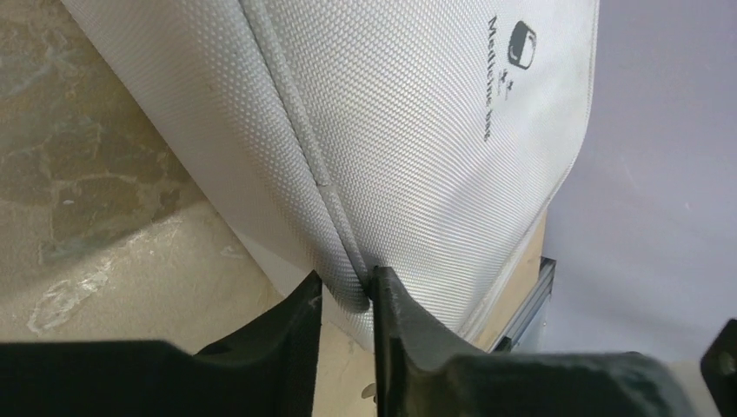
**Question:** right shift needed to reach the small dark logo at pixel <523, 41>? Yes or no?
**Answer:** Yes

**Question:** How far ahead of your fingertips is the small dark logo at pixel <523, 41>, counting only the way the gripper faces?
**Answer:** 8.3 cm

